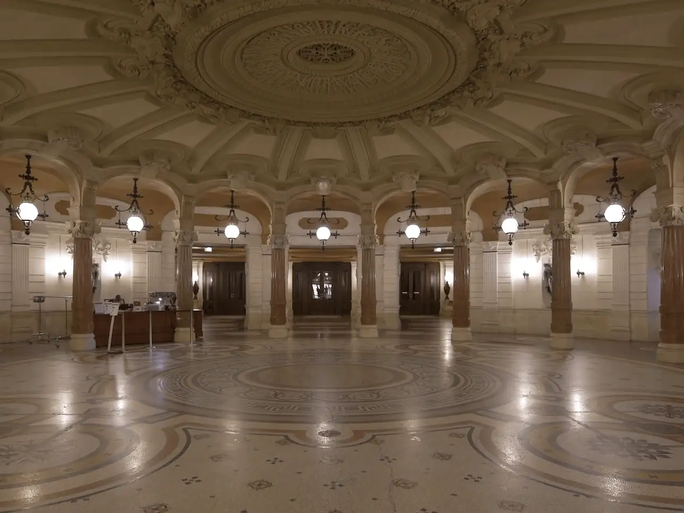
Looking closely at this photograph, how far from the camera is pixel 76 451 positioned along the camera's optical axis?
4414 mm

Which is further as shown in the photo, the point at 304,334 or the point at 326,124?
the point at 304,334

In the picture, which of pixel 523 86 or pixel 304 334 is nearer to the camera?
pixel 523 86

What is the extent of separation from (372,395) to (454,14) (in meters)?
5.29

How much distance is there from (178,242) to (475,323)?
32.8ft

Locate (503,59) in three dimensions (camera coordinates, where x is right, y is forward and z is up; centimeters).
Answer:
(248, 761, 302)

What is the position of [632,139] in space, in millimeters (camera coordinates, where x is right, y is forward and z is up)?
(6125, 10477, 2467)

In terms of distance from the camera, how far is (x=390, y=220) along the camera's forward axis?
18.2 m

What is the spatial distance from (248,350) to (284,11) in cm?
762

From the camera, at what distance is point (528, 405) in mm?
6109

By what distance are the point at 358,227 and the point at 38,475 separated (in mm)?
15211

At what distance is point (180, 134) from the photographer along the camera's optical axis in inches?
458

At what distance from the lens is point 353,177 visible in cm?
1430

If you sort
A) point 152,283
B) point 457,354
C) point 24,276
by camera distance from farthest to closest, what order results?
point 152,283, point 24,276, point 457,354

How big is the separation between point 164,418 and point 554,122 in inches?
369

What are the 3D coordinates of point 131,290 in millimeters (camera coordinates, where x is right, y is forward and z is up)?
(-7039, 16625, -1127)

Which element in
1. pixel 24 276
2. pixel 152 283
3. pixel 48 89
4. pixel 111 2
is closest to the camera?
pixel 111 2

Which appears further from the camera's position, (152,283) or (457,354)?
(152,283)

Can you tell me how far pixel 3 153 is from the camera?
1047 centimetres

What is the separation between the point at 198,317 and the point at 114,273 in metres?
3.91

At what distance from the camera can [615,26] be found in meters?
6.71

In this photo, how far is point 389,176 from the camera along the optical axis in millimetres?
13992

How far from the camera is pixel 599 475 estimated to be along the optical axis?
151 inches
